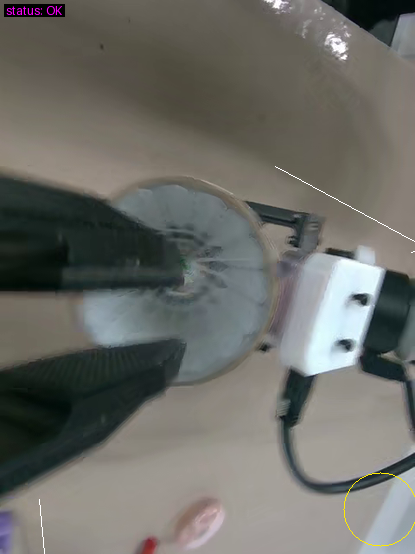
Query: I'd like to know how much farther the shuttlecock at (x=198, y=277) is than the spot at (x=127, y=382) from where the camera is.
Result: 5.6 centimetres
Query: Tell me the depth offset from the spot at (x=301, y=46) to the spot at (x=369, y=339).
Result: -6.1 centimetres
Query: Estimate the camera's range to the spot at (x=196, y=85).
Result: 20.2 centimetres
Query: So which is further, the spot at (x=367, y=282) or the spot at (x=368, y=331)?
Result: The spot at (x=368, y=331)
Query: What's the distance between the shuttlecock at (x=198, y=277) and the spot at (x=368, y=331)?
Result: 8.8 centimetres
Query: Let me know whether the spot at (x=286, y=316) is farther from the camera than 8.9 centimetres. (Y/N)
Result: Y
